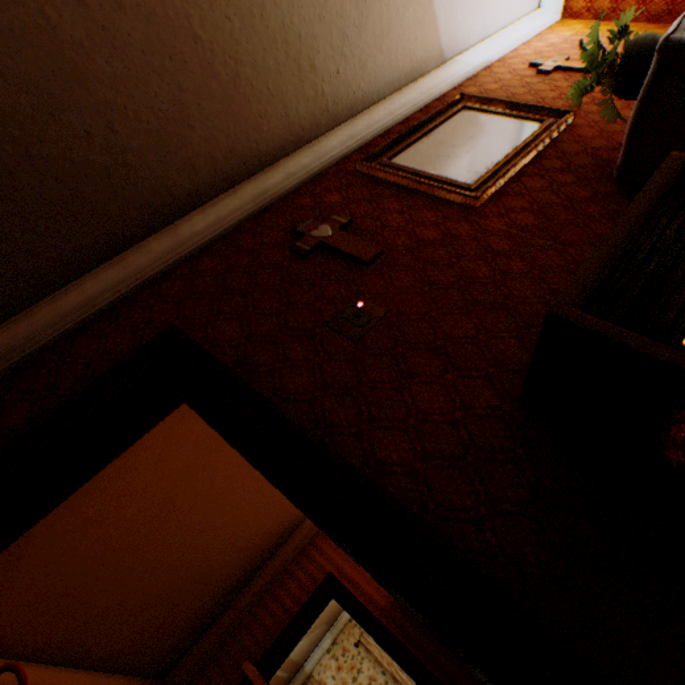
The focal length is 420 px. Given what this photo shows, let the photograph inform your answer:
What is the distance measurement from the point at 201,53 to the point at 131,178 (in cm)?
81

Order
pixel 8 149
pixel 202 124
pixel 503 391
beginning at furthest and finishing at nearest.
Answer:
pixel 202 124 → pixel 8 149 → pixel 503 391

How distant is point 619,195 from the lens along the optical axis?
97.3 inches

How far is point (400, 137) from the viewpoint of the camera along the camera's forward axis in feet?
10.6

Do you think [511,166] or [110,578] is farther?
[110,578]

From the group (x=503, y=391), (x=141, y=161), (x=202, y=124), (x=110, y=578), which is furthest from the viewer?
(x=110, y=578)

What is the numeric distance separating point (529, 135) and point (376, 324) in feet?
6.85

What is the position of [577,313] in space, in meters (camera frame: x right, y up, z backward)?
(0.72, 0.09, -1.27)

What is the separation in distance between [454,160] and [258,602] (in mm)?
5879

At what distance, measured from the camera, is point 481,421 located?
165cm

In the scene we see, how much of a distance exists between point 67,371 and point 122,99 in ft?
4.70

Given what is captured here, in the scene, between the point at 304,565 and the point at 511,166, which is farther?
the point at 304,565

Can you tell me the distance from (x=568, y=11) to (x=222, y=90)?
15.0ft

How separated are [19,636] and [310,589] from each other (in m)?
3.37

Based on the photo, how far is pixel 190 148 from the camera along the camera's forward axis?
2.60 meters

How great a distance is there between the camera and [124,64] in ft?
7.09

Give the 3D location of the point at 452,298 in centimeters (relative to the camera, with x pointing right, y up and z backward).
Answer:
(56, 22, -211)

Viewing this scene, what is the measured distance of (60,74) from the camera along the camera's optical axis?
2000mm

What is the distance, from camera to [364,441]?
1665 millimetres

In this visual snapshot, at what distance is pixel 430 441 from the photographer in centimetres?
162

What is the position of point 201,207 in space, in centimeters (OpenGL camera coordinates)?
(-93, 89, -281)

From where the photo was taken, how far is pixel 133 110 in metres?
2.29

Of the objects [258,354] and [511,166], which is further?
[511,166]
